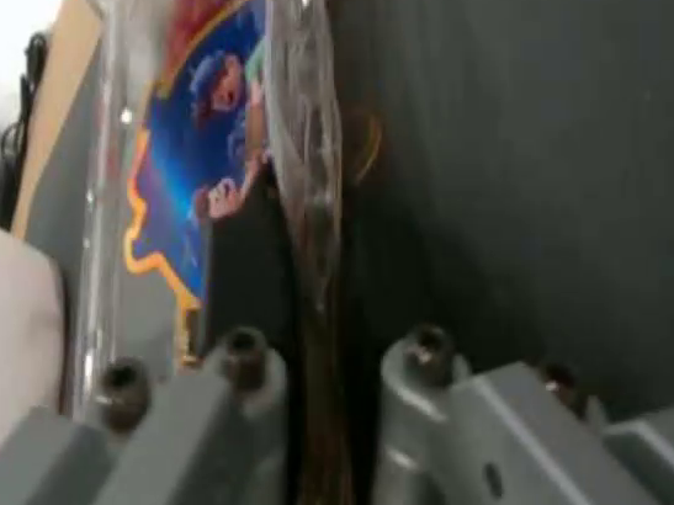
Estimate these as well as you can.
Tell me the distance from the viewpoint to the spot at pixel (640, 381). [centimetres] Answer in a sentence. The z-distance from the camera to the spot at pixel (640, 381) is 9cm.
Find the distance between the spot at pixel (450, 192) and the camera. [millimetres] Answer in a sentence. The camera is separated from the spot at pixel (450, 192) by 122mm.
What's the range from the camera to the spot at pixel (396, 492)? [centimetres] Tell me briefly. The depth of the spot at pixel (396, 492) is 10cm.
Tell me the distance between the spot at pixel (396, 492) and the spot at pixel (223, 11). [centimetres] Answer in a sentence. Measured in 3D, the distance from the spot at pixel (396, 492) to the spot at pixel (223, 11) is 11cm.
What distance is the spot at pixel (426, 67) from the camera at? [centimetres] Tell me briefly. The spot at pixel (426, 67) is at a depth of 13cm.
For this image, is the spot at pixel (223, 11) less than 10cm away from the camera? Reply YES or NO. NO
